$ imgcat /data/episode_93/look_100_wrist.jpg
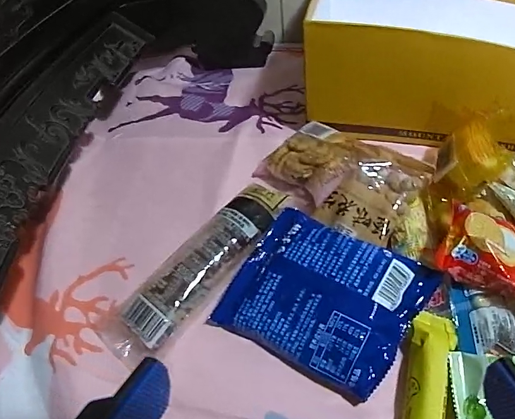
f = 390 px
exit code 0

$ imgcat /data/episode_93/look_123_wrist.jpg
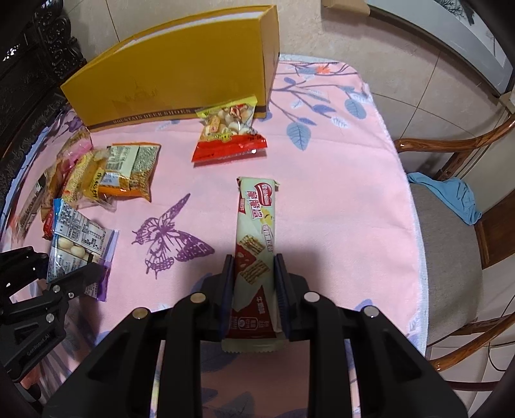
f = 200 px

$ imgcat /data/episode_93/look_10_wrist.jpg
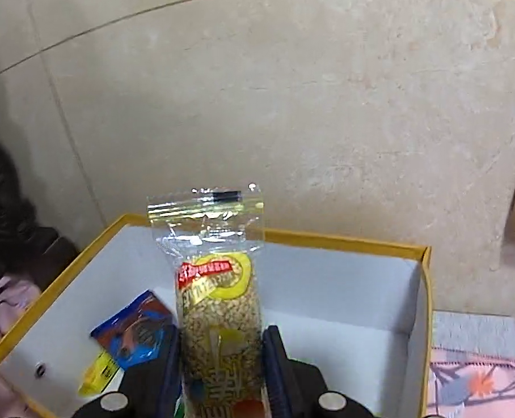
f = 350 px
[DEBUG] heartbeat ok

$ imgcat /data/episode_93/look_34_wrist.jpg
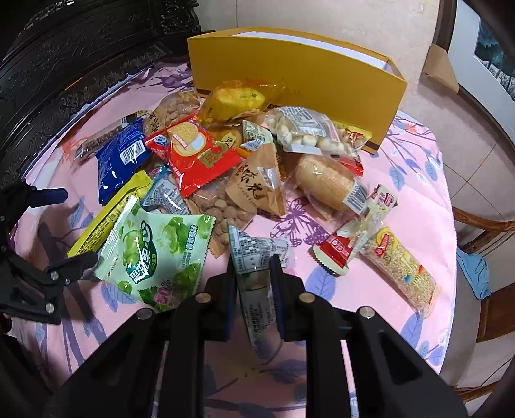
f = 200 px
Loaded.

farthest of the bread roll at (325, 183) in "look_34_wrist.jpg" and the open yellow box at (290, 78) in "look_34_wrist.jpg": The open yellow box
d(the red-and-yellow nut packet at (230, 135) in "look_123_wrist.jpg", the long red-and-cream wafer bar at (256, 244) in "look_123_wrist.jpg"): 4.2 inches
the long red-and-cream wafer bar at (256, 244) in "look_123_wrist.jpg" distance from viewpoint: 4.7 inches
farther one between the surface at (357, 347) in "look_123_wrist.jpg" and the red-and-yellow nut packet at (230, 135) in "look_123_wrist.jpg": The red-and-yellow nut packet at (230, 135) in "look_123_wrist.jpg"
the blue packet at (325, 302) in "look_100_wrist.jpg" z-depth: 8.6 inches
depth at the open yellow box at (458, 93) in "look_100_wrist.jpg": 11.6 inches
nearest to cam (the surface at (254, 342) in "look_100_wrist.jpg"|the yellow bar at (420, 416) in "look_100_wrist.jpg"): The yellow bar at (420, 416) in "look_100_wrist.jpg"
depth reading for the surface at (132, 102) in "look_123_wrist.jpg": 7.6 inches
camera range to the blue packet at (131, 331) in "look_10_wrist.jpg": 12.8 inches
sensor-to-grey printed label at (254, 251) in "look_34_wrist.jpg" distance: 4.4 inches
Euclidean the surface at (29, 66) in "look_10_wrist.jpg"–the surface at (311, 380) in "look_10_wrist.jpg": 16.8 inches
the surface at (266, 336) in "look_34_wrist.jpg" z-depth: 4.9 inches
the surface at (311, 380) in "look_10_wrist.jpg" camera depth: 3.4 inches
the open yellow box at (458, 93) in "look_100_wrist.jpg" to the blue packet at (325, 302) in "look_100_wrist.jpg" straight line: 8.7 inches
